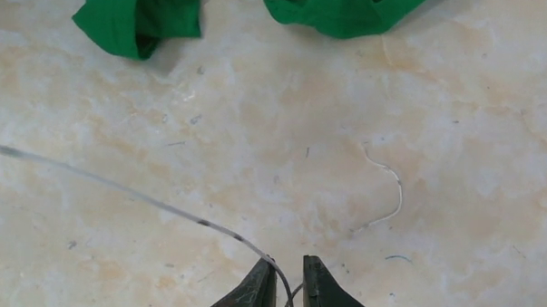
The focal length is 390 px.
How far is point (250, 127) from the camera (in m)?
0.301
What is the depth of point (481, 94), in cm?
28.3
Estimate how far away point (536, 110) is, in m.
0.280
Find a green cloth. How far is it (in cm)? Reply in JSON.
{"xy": [126, 17], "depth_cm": 27.0}
